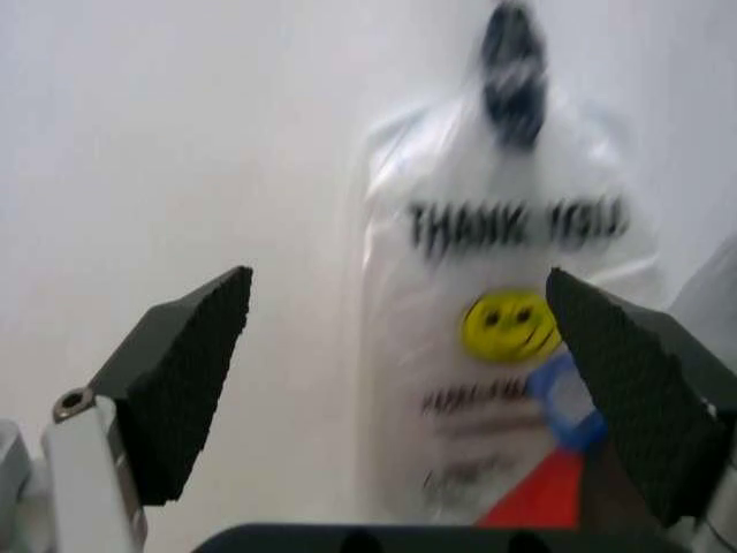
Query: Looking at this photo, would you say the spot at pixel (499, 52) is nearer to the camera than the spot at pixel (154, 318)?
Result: no
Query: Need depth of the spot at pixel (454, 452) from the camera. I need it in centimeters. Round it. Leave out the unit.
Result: 40
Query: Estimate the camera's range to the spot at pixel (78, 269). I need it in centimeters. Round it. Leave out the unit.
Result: 33
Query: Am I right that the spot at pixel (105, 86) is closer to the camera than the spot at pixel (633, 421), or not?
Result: no
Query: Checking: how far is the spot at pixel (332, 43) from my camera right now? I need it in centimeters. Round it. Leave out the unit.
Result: 35
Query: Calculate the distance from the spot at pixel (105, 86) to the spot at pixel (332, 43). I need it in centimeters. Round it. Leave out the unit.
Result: 20
